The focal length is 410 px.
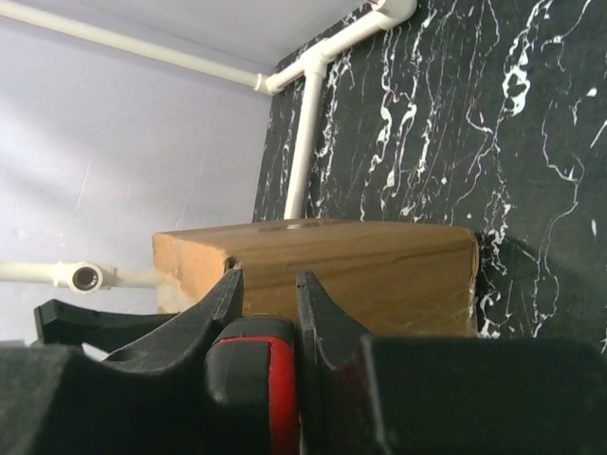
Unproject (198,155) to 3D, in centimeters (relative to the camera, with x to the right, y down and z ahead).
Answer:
(-21.5, -14.6, 83.6)

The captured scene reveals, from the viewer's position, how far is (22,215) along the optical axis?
2.318 feet

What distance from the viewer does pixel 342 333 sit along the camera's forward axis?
0.288 feet

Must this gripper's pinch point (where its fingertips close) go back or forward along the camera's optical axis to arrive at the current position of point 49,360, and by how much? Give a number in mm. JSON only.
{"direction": "back", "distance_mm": 115}

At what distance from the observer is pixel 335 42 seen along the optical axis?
0.583 meters

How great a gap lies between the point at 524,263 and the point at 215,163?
66.2 centimetres

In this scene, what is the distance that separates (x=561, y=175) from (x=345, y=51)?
395 mm

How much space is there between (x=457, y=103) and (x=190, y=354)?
0.391 m

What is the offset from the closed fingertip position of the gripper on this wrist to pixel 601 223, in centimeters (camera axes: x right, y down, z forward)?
(20.8, -2.2, 12.4)

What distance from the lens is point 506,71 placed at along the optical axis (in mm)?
354

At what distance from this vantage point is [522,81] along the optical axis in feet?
1.117

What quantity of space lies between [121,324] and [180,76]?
598 millimetres

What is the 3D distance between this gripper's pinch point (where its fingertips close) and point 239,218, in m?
0.749

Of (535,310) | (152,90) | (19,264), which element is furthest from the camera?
(152,90)

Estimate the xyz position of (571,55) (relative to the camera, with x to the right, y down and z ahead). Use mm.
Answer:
(197, -127, 307)

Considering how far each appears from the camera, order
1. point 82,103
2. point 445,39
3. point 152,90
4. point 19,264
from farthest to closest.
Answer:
point 152,90
point 82,103
point 19,264
point 445,39

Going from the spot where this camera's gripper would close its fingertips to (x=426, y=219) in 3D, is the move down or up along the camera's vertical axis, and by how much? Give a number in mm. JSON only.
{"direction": "up", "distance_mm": 27}

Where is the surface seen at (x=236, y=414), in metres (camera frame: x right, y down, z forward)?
(-0.011, 0.032, 0.069)

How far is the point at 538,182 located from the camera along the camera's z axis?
1.035ft

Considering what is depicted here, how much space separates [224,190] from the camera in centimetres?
86.7

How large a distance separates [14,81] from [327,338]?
2.719 feet

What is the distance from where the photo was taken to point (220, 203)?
0.865 m

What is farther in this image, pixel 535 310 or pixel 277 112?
pixel 277 112

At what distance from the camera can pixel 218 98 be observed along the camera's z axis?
84.4 centimetres

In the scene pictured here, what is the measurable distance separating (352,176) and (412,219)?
0.433 feet

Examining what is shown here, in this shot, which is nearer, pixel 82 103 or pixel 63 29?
pixel 63 29
